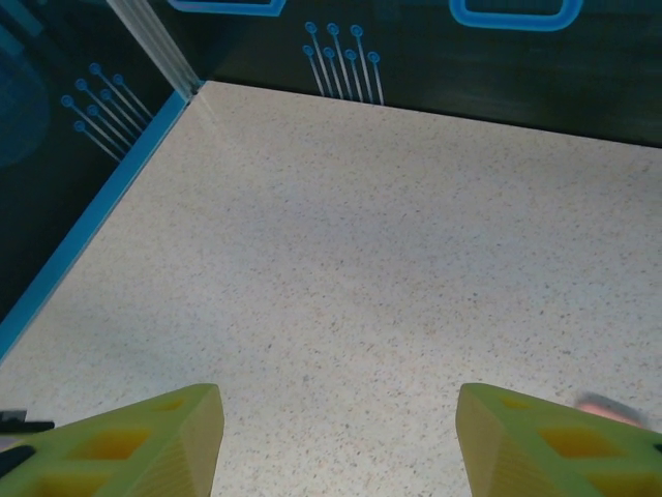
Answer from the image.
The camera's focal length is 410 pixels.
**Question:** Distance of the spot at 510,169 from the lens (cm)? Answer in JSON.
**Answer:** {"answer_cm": 52.9}

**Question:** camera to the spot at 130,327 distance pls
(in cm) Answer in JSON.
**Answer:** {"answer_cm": 57.8}

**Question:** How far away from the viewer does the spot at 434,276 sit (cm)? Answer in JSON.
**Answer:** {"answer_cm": 49.1}

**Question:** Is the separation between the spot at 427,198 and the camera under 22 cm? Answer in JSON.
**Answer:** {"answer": false}

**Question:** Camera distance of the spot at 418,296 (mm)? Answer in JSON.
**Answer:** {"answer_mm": 486}

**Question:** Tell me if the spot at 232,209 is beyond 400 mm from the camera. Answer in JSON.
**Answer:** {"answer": true}

